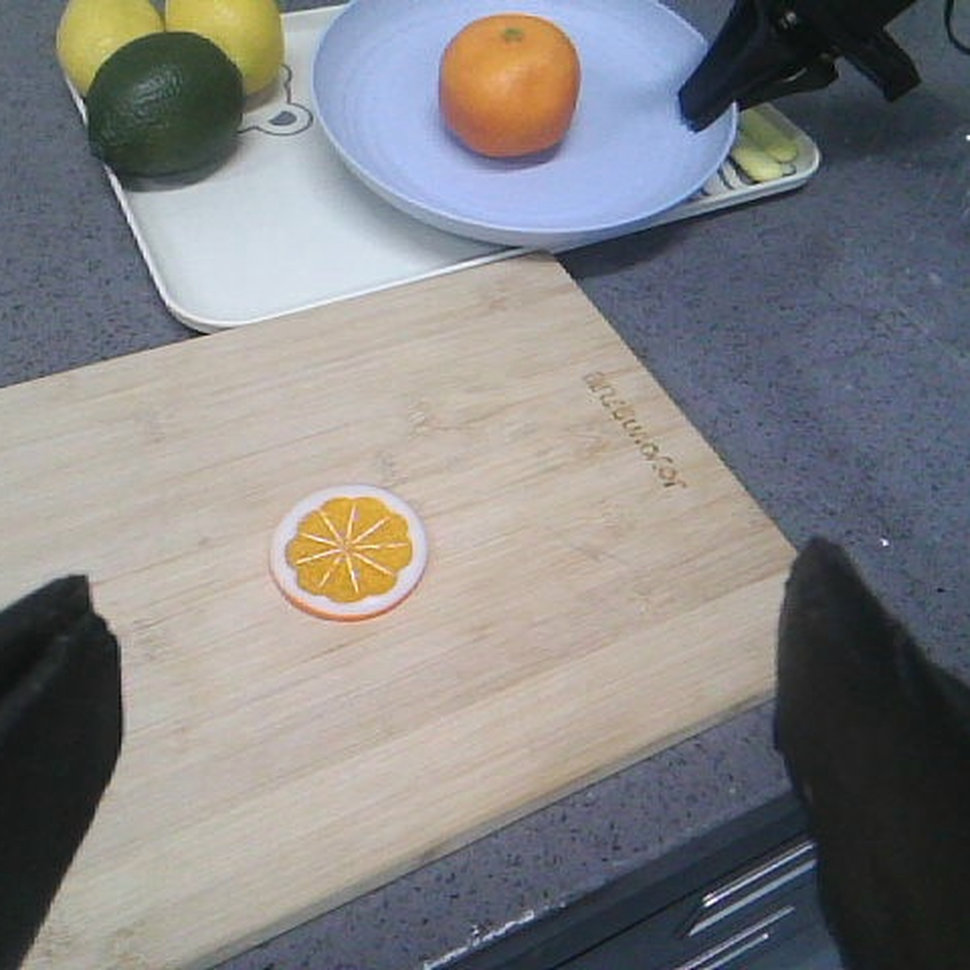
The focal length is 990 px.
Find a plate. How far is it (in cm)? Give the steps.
Location: (627, 162)
Edges: (322, 125), (734, 125)
Apparent size = 734 - 322 = 412 px
Physical size ~ 22.1 cm
Depth = focal length * physical size / apparent size = 990 * 22.1 / 412 = 53.1 cm
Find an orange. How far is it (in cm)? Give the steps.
Location: (510, 69)
Edges: (439, 84), (578, 84)
Apparent size = 578 - 439 = 139 px
Physical size ~ 7.4 cm
Depth = focal length * physical size / apparent size = 990 * 7.4 / 139 = 52.7 cm
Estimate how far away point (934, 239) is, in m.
0.535
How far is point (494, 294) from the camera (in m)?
0.462
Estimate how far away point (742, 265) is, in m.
0.510
